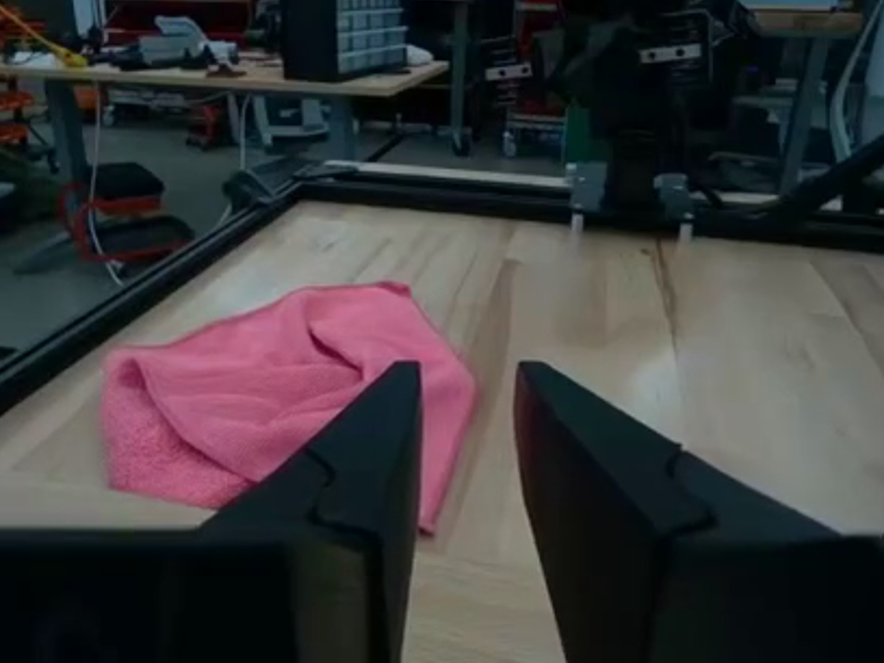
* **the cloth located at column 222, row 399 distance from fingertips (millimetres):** 313
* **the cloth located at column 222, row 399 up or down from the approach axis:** down
